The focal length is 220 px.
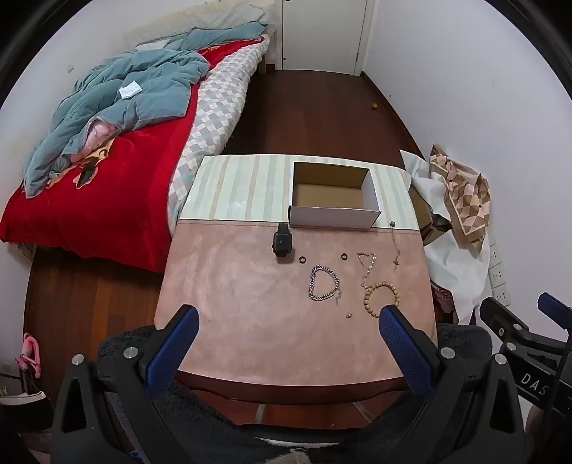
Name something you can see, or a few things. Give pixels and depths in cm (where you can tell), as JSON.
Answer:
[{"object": "thin necklace", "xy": [394, 246]}, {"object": "empty open cardboard box", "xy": [334, 218], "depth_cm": 42.8}, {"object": "patterned scarf", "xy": [461, 200], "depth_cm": 72.3}, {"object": "wooden bead bracelet", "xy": [381, 298]}, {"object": "black smartwatch", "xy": [282, 243], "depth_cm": 39.3}, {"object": "silver chain bracelet", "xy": [324, 284]}]

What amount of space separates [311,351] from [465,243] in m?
0.784

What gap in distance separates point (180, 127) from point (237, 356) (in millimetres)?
637

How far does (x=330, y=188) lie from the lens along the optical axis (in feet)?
1.656

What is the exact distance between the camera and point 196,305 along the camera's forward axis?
1.245 ft

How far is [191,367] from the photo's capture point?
32.5 centimetres

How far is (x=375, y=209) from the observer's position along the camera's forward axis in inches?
16.38

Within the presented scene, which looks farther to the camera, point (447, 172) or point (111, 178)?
point (447, 172)

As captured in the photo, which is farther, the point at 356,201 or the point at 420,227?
the point at 420,227

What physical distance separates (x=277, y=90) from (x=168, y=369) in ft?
6.656

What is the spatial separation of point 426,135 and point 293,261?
4.180 feet

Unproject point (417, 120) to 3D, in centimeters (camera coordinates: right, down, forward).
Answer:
(86.6, -81.0, 110.9)

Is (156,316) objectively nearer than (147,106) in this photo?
Yes

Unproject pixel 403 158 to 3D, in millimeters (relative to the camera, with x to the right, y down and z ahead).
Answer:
(608, -440, 975)

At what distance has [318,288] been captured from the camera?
0.402m

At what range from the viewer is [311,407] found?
0.650 metres

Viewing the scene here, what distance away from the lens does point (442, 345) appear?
34.0 cm

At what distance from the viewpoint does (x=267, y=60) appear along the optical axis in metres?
1.718
